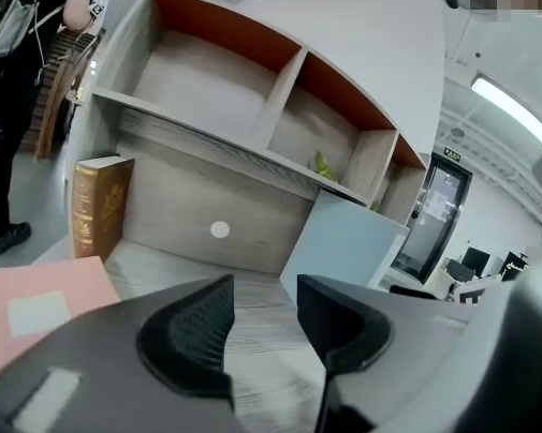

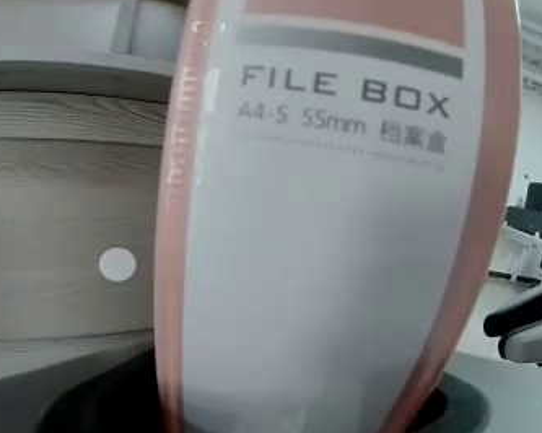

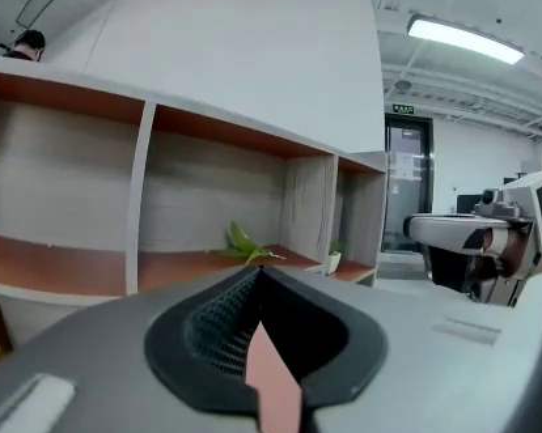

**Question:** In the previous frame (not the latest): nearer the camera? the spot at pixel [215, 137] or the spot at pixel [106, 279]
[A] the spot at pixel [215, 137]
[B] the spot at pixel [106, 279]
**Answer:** A

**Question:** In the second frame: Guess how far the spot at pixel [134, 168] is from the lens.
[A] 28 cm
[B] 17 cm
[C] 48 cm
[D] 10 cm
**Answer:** A

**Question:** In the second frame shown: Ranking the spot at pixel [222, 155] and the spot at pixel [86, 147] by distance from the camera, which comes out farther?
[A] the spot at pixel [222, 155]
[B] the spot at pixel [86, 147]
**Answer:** B

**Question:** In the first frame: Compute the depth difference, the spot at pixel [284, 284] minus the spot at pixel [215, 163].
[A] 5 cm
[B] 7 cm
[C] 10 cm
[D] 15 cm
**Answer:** D

